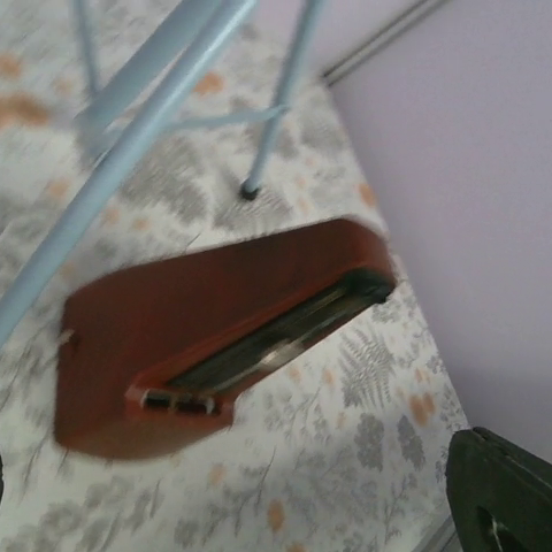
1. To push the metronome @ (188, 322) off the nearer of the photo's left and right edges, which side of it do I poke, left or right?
Right
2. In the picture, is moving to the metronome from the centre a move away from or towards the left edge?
Towards
